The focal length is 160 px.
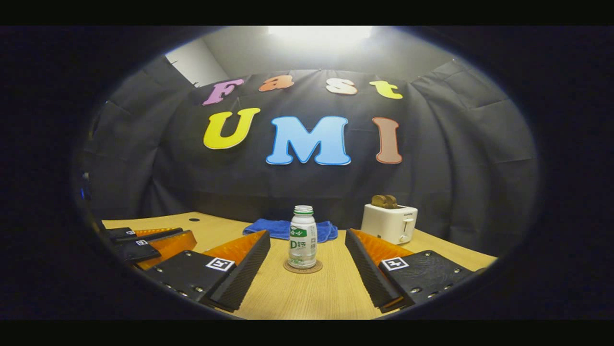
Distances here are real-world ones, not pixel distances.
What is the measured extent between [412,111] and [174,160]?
1.380 metres

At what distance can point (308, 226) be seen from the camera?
1.007ft

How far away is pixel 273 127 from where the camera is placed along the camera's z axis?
65.9cm

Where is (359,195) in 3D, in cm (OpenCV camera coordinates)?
(22.6, 3.4, 61.1)

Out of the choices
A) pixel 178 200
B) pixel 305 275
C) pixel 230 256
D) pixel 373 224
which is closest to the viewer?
pixel 230 256

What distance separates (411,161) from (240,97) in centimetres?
96.1

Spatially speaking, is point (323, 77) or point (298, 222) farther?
point (323, 77)

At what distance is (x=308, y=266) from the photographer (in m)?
0.307

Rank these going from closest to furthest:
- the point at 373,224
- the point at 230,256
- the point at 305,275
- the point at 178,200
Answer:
the point at 230,256 → the point at 305,275 → the point at 373,224 → the point at 178,200

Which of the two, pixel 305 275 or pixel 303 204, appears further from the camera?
pixel 303 204

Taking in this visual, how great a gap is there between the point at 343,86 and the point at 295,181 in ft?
2.000

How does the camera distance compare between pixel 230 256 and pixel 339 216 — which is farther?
pixel 339 216

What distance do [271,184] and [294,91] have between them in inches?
21.36

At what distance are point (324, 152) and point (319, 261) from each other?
465 mm

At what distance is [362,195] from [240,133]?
0.644m

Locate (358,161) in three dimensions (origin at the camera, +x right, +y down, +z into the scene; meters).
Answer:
(0.222, -0.124, 0.607)

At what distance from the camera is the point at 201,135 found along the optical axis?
74.5 cm

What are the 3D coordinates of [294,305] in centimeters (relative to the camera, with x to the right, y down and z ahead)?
(-1.3, 20.7, 17.8)

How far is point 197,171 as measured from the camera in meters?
0.738

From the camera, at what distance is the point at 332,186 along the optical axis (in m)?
0.620

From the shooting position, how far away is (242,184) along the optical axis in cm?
68.2

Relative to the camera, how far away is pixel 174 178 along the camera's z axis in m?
0.713

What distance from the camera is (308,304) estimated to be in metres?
0.183
